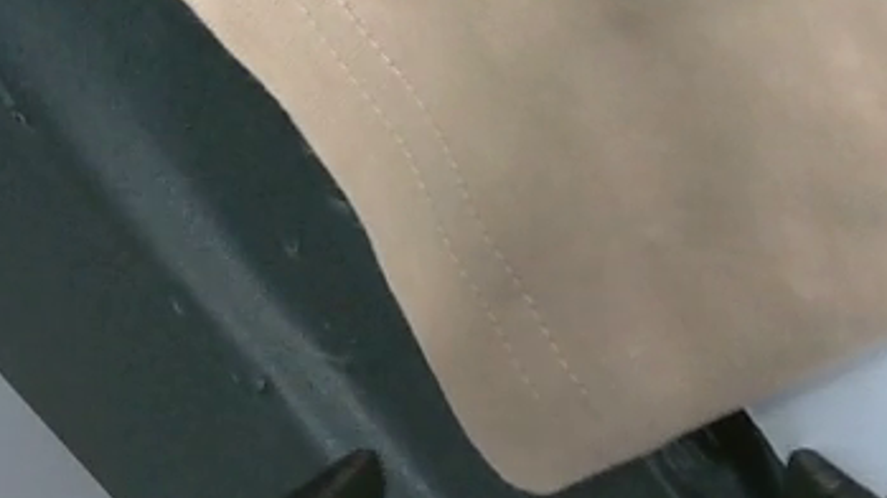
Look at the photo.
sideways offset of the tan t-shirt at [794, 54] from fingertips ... right by 2.6 cm
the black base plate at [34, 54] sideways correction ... left by 8.9 cm
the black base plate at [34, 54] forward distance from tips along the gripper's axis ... 5.8 cm
